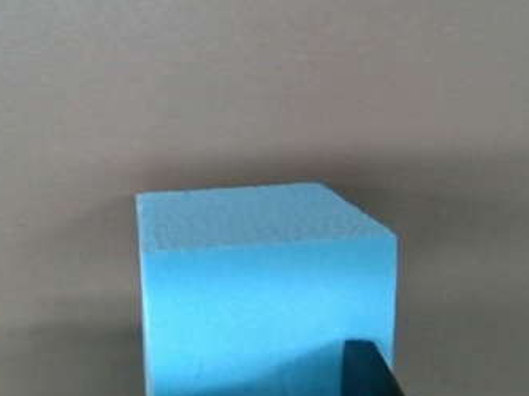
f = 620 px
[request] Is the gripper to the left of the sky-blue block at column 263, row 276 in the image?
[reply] yes
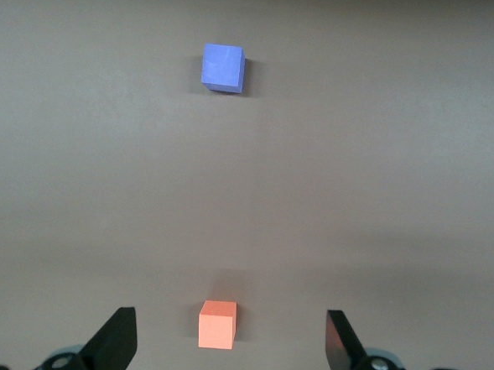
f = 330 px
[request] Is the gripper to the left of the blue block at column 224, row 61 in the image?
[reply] no
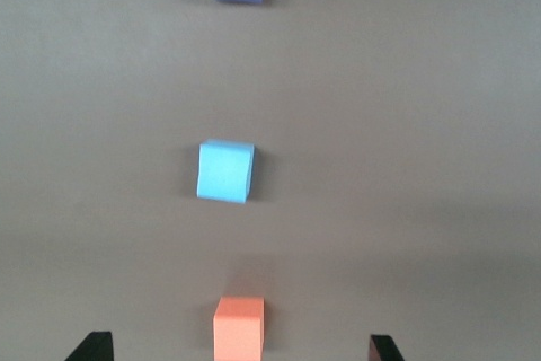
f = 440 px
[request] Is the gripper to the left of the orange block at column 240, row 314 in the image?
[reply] no
